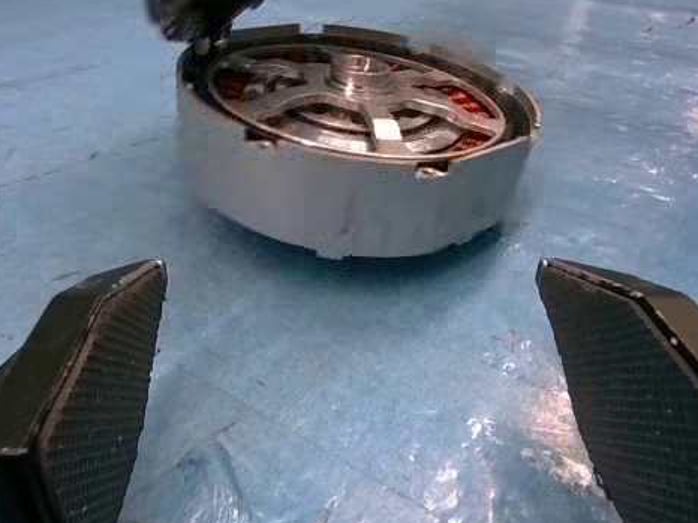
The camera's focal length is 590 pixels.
1. Is the spoked rotor located at (355, 99) more distant from the camera than 0.2 metres?
No
2. What's the camera's distance to the silver motor housing located at (349, 195)? A rough figure will do.
0.13 metres
3. Which is closer to where the photo was taken from, the spot at (132, 113) or the spot at (23, 60)?
The spot at (132, 113)
